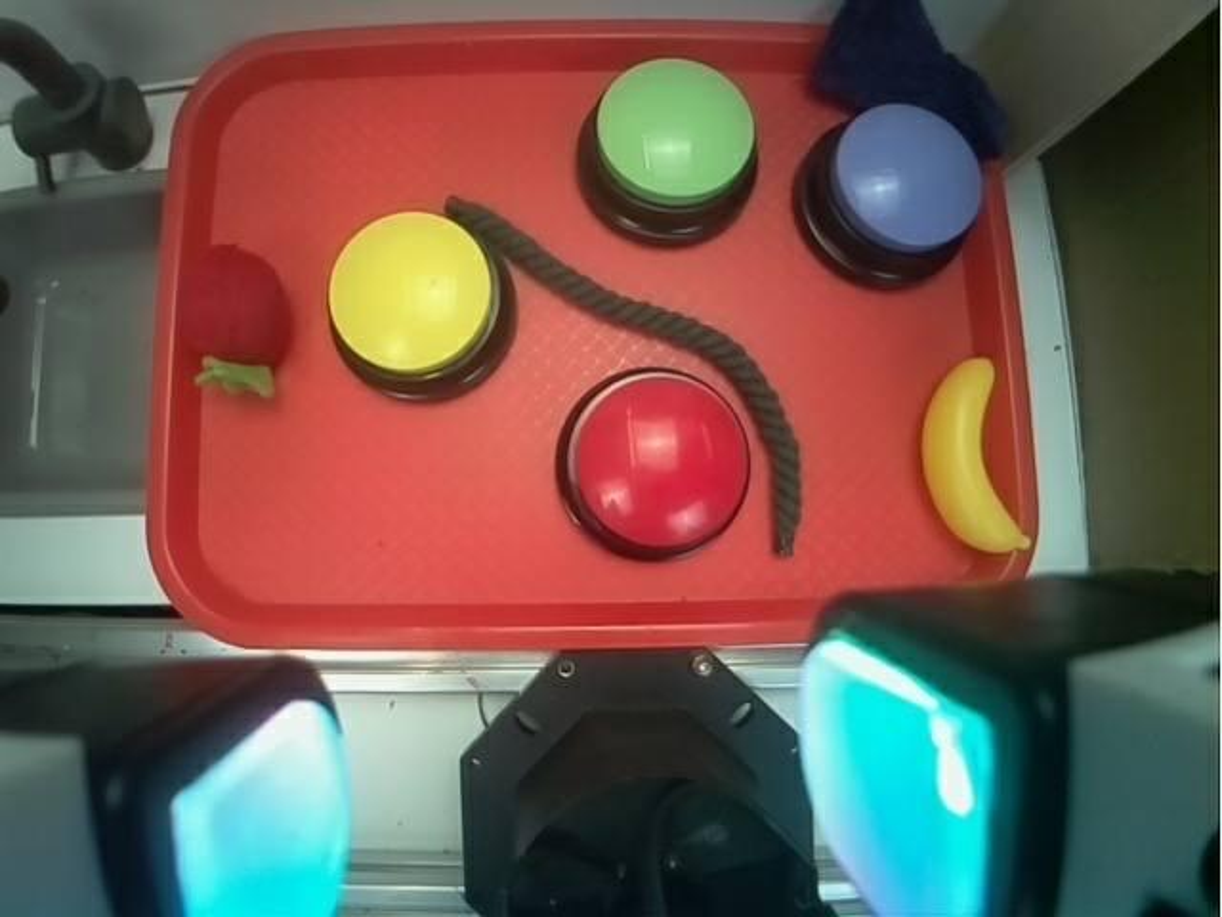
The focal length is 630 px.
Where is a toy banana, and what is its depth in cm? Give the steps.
Pixel: (972, 461)
Endpoints: (949, 373), (987, 552)
Size in the image = sqrt((987 - 949)^2 + (552 - 373)^2) = 183 px
Real size: about 8.1 cm
Distance from the camera = focal length * real size / size in the image = 630 * 8.1 / 183 = 27.9 cm
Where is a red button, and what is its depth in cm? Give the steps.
Pixel: (653, 461)
Endpoints: (571, 513), (735, 414)
Size in the image = sqrt((735 - 571)^2 + (513 - 414)^2) = 192 px
Real size: about 7.9 cm
Distance from the camera = focal length * real size / size in the image = 630 * 7.9 / 192 = 25.9 cm
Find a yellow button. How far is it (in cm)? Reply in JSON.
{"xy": [415, 295], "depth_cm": 25.5}
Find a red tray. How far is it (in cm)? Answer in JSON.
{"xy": [384, 554], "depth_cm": 28.0}
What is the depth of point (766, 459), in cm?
28.4
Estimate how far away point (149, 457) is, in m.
0.270
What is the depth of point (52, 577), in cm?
27.9
